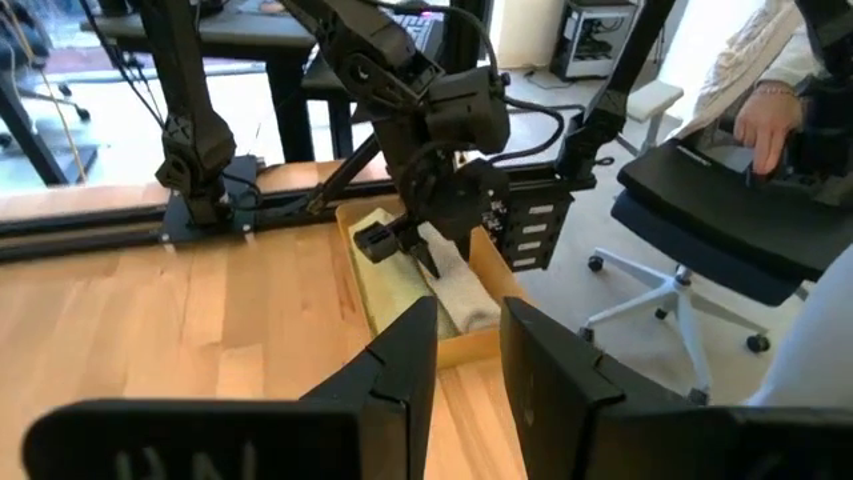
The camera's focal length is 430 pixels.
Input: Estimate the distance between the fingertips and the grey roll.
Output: Around 384 mm, I'd say.
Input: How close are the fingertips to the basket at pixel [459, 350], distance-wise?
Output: Approximately 374 mm.
